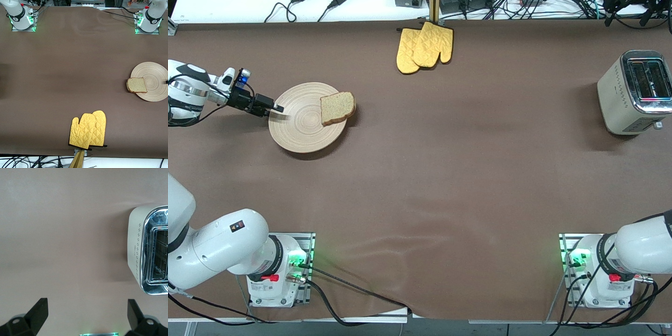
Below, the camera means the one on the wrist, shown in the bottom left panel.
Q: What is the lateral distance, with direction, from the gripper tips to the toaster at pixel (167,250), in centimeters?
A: Right 19.3 cm.
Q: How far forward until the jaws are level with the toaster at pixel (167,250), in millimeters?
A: Approximately 192 mm.
